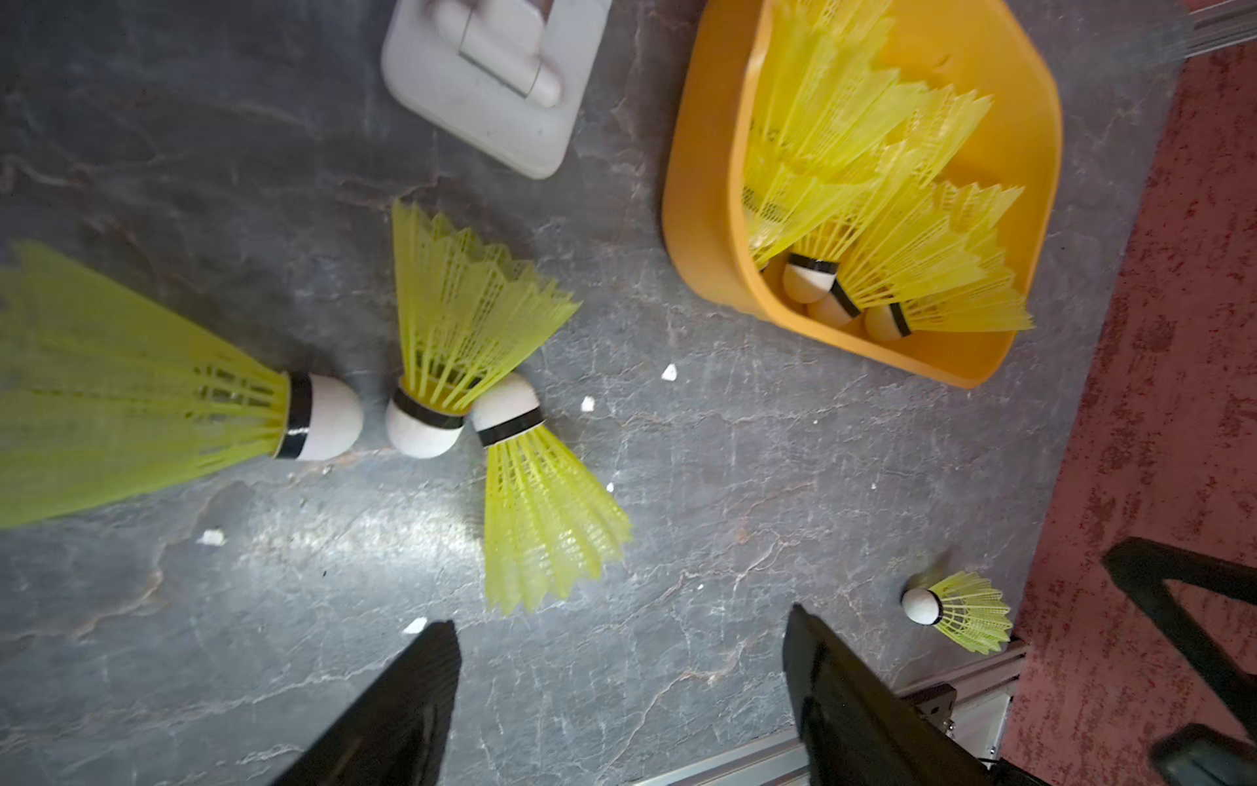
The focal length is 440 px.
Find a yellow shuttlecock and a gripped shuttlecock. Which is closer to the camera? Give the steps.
Yellow shuttlecock: pixel (962, 607), depth ≈ 38.3 cm
Gripped shuttlecock: pixel (137, 405), depth ≈ 10.4 cm
Depths: 10.4 < 38.3
Closer: gripped shuttlecock
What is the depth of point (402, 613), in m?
0.186
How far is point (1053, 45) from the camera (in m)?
0.361
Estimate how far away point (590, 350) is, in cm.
20.7
